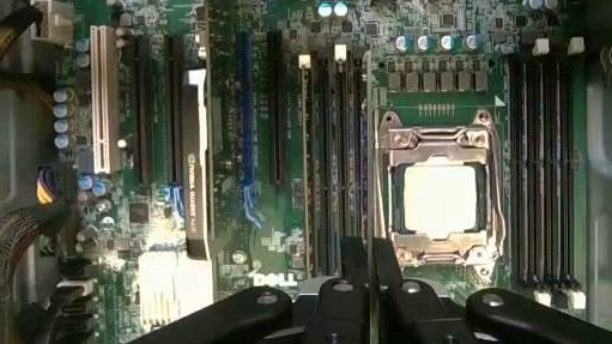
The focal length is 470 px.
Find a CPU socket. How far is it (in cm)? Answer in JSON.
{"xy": [440, 182], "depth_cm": 27.9}
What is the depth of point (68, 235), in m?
0.278
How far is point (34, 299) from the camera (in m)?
0.278
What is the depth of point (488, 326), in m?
0.096
